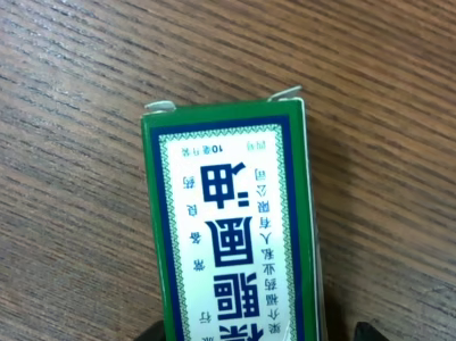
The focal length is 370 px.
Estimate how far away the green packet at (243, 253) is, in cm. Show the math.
Real size ≈ 3.2 cm
Opposite edges: (158, 262), (317, 246)
Size in pixels = √((317 - 158)² + (262 - 246)²) = 160 px
Distance from the camera = focal length × real size / size in pixels = 370 × 3.2 / 160 = 7.4 cm
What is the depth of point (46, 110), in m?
0.10
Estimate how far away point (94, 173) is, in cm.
9.9
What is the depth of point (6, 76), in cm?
9.8
